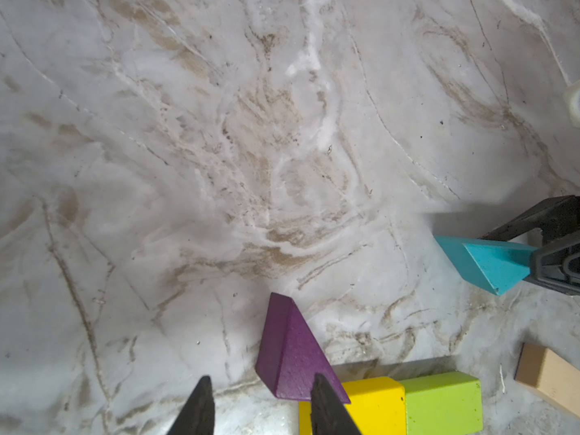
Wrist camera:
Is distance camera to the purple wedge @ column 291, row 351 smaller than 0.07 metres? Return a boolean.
False
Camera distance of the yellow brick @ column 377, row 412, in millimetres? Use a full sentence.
The yellow brick @ column 377, row 412 is at a depth of 151 millimetres.
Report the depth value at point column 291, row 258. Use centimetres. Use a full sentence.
Point column 291, row 258 has a depth from the camera of 15.8 centimetres.
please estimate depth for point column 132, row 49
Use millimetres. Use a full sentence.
The range from the camera to point column 132, row 49 is 138 millimetres.
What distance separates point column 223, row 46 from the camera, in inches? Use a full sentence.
The camera is separated from point column 223, row 46 by 6.2 inches.
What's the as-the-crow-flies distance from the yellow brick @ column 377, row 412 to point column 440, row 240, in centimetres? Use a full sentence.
The estimated distance from point column 440, row 240 to the yellow brick @ column 377, row 412 is 11.1 centimetres.
